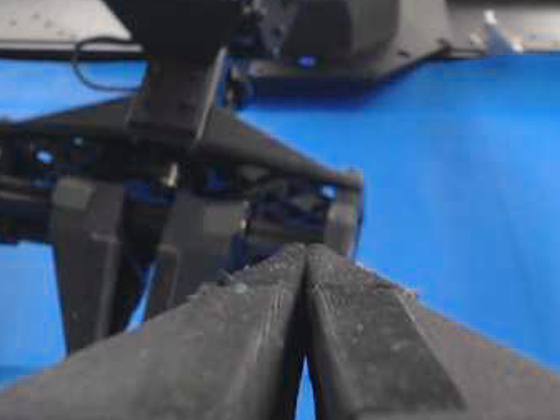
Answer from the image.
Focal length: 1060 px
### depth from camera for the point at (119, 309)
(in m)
0.345

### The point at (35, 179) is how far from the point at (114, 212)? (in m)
0.047

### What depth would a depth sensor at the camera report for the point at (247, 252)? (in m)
0.343

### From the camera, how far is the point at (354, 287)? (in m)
0.104

